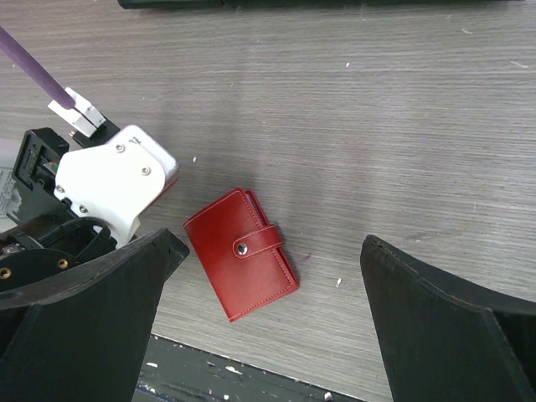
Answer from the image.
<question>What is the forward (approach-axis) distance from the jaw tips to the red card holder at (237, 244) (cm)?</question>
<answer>7.5 cm</answer>
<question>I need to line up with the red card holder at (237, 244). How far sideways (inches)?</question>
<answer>left 1.0 in</answer>
